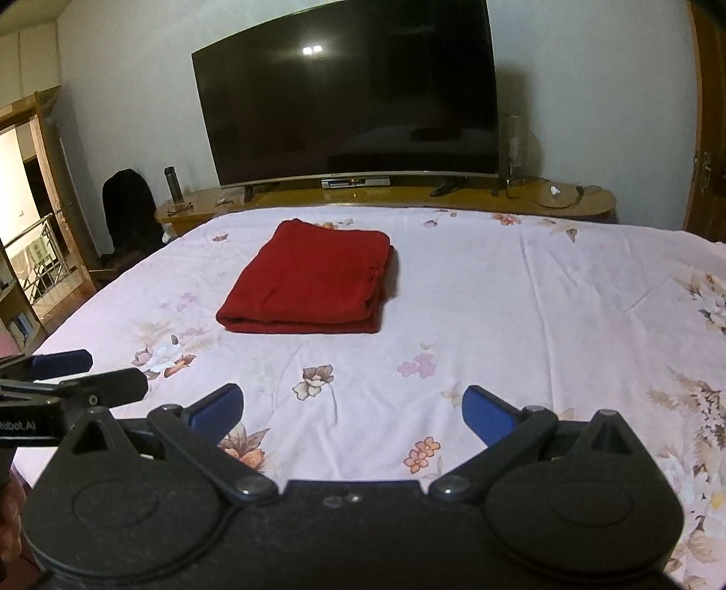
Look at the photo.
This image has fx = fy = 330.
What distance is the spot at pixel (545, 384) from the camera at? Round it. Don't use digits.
thirty centimetres
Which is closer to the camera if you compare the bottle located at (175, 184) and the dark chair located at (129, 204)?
the bottle
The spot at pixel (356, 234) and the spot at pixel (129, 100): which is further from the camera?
the spot at pixel (129, 100)
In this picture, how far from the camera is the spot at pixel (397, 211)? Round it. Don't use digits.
seventy-two centimetres
